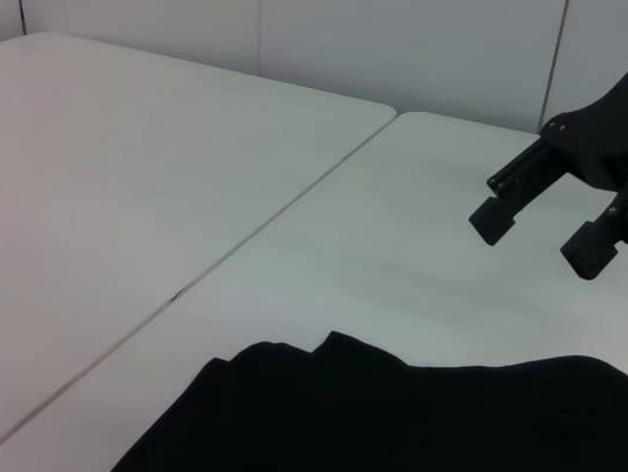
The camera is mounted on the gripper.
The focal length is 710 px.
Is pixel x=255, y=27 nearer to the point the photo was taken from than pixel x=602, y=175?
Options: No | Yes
No
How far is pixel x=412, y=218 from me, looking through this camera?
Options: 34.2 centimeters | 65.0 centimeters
65.0 centimeters
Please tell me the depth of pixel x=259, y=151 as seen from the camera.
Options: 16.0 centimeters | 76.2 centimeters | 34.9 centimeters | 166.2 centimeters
76.2 centimeters
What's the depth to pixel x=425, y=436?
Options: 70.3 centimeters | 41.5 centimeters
41.5 centimeters
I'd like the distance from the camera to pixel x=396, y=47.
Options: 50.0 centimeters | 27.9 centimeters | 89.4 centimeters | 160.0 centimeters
89.4 centimeters
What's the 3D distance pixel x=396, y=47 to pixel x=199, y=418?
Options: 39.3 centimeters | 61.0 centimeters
61.0 centimeters
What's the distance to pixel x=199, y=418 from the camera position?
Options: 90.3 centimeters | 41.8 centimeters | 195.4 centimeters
41.8 centimeters
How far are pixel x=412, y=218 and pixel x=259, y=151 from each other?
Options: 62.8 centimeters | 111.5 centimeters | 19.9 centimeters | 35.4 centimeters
19.9 centimeters
